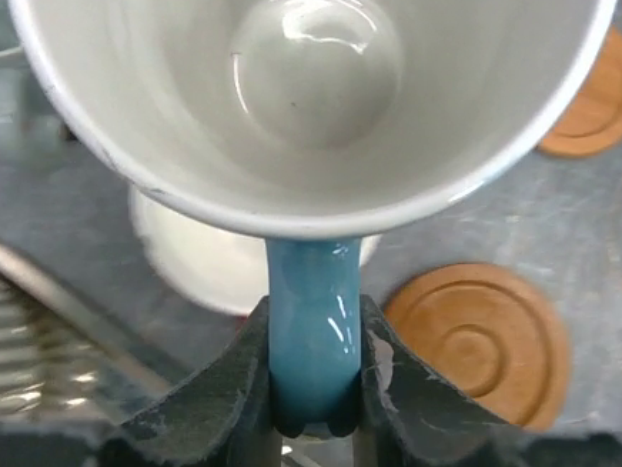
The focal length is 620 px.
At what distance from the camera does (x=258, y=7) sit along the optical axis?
152mm

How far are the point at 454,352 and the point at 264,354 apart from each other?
25.8 cm

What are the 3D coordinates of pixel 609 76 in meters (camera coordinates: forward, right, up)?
(0.366, 0.180, 0.095)

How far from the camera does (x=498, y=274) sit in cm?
34.8

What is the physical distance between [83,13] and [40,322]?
299 mm

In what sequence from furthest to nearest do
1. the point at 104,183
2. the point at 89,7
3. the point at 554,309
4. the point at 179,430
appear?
1. the point at 104,183
2. the point at 554,309
3. the point at 89,7
4. the point at 179,430

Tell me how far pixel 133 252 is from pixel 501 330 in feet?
0.71

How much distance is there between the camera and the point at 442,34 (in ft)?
0.45

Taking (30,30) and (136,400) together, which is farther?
(136,400)

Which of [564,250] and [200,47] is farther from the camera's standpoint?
[564,250]

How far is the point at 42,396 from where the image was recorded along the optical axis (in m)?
0.35

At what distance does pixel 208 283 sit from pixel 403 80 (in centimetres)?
15.0

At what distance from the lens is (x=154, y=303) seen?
36.0cm

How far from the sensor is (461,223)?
36.2 centimetres

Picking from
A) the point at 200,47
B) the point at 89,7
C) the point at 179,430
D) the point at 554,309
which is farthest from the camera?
the point at 554,309

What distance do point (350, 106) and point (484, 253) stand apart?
22.8cm

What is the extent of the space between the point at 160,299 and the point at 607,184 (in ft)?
0.89

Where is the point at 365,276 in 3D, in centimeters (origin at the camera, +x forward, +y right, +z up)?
(35.7, 3.2, -2.5)

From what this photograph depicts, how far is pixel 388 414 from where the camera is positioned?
0.08m

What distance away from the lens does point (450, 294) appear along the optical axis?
34.8 centimetres

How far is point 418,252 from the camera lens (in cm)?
36.0

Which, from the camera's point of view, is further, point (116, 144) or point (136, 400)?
point (136, 400)

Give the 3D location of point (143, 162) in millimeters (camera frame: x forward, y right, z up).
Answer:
(82, -22, 9)
